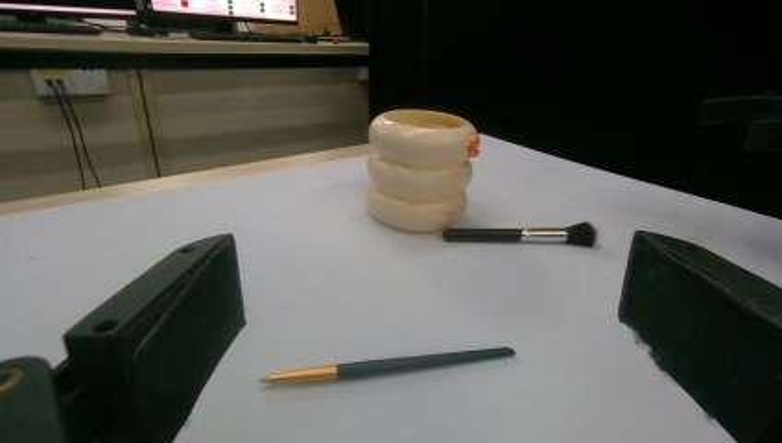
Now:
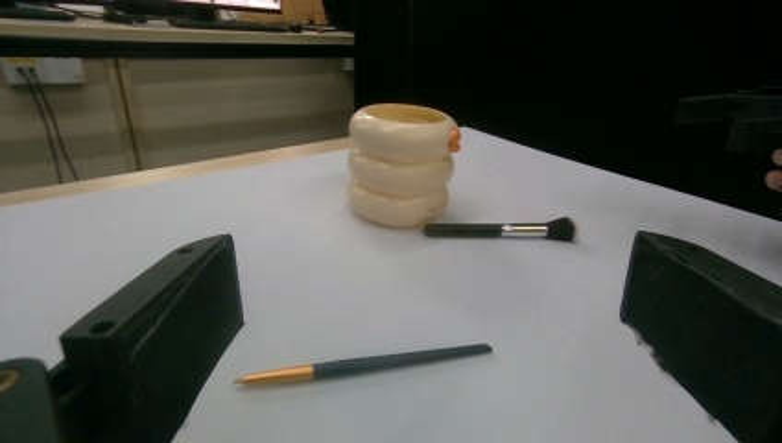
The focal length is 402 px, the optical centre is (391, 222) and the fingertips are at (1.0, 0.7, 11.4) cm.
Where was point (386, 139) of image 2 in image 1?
[406, 143]
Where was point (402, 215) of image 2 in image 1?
[421, 219]
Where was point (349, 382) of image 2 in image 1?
[372, 383]
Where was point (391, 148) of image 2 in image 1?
[411, 153]
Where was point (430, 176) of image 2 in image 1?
[449, 180]
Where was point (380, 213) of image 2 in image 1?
[399, 217]
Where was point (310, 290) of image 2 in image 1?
[329, 292]
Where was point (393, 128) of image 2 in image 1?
[413, 133]
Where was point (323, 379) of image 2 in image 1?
[347, 379]
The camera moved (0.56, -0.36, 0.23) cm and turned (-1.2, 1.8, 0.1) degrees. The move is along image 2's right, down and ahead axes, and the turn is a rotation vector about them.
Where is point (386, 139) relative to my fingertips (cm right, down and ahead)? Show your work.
Same point in image 1: (406, 143)
Lens distortion: small
Without the rotation = (406, 143) rotated by (1.2, -1.8, -0.1) degrees = (393, 134)
Disparity in x = 393 - 386 = 7 px, too small to triangulate
Estimated depth: about 34.2 cm
Right of the camera = (x - centre x) * depth / focal length = (386 - 391) * 34.2 / 402 = -0.4 cm
Down from the camera = (y - centre y) * depth / focal length = (139 - 222) * 34.2 / 402 = -7.1 cm
From the fingertips = (right, down, depth) - fingertips = (-0.4, -7.1, 34.2) - (1.0, 0.7, 11.4) = (-1.4, -7.8, 22.8) cm
Would closing now pinch that exact spot? no
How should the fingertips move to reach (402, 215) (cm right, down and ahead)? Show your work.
Same point in image 1: (421, 219)
Lens distortion: small
Without the rotation = (421, 219) rotated by (1.2, -1.8, -0.1) degrees = (408, 211)
Disparity in x = 408 - 402 = 6 px, too small to triangulate
Estimated depth: about 37.0 cm
Right of the camera = (x - centre x) * depth / focal length = (402 - 391) * 37.0 / 402 = 1.0 cm
Down from the camera = (y - centre y) * depth / focal length = (215 - 222) * 37.0 / 402 = -0.6 cm
From the fingertips = (right, down, depth) - fingertips = (1.0, -0.6, 37.0) - (1.0, 0.7, 11.4) = (0.0, -1.3, 25.6) cm
Would closing now pinch that exact spot? no
